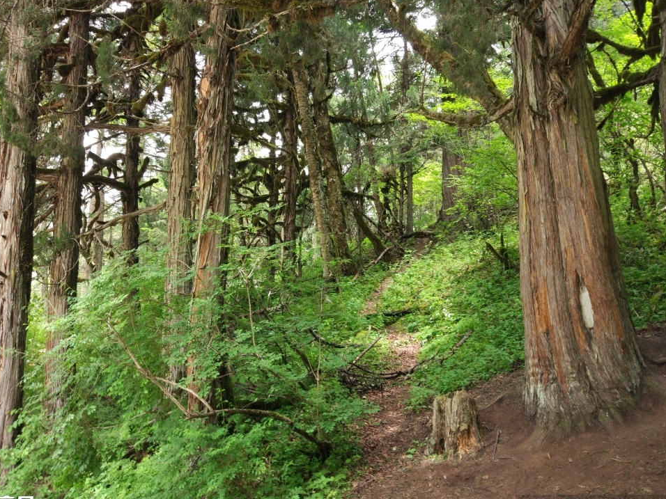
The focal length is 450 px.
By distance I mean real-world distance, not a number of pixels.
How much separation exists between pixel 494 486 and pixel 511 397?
146 cm

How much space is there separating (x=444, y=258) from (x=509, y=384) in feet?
21.7

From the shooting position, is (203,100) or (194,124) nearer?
(203,100)

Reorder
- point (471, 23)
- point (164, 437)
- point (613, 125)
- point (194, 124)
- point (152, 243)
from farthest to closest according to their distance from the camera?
point (152, 243) → point (613, 125) → point (194, 124) → point (471, 23) → point (164, 437)

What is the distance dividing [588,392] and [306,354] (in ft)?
9.65

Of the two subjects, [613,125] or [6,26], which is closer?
[6,26]

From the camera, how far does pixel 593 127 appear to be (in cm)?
487

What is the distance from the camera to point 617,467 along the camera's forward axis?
3578mm

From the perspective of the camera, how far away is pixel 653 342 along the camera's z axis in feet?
17.1

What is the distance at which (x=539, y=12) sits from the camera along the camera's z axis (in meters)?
4.85

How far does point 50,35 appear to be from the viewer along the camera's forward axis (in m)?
6.84

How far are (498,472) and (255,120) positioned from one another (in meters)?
9.02

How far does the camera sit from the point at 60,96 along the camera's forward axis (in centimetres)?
686

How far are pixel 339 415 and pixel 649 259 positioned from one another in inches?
253

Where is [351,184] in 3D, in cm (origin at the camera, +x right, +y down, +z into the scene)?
(68, -241, 1668)

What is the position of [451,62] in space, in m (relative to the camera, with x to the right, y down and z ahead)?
(1.84, -2.93, 7.04)

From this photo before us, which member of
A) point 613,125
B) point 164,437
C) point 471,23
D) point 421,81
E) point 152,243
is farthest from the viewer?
point 421,81

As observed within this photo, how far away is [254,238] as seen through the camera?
36.2ft

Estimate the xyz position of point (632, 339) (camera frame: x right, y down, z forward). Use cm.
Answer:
(293, 88, 444)

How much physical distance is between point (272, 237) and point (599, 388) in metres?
8.17

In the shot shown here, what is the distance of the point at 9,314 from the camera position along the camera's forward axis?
6211mm

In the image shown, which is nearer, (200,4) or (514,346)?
(200,4)

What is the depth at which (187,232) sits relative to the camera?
15.2 ft
